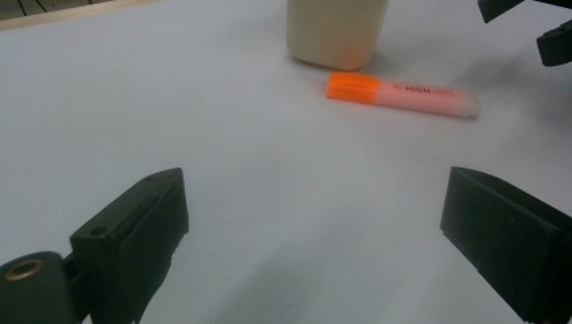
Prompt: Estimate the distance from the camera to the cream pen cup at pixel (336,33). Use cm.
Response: 24.2 cm

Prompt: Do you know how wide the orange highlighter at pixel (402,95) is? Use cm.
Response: 2.0 cm

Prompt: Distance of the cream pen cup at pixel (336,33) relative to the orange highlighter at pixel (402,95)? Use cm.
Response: 7.5 cm

